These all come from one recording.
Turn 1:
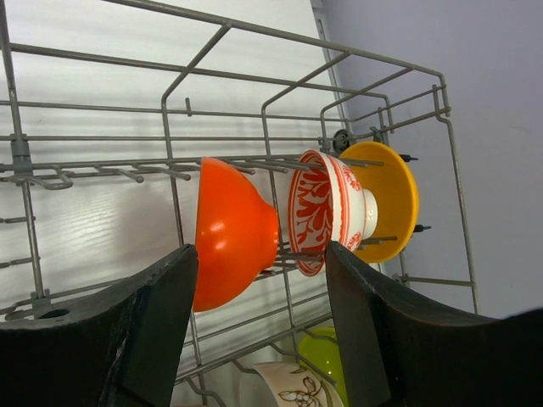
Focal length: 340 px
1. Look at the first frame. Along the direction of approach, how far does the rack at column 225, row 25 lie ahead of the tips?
12.8 cm
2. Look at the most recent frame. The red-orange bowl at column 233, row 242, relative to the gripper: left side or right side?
left
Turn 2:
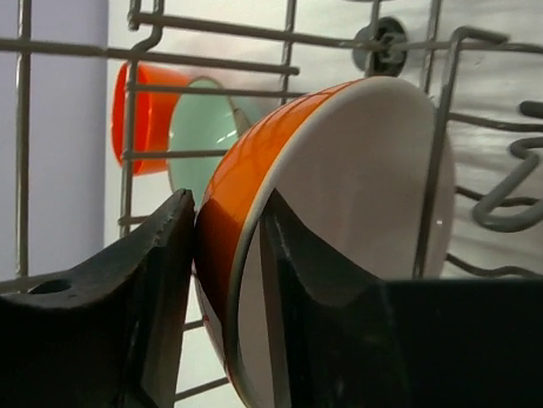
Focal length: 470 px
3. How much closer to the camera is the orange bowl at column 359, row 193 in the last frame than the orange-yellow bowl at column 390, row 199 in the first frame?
12.9 cm
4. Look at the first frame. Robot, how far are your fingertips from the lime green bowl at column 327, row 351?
24.3 cm
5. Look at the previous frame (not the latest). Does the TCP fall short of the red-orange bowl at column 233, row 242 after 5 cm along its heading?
no
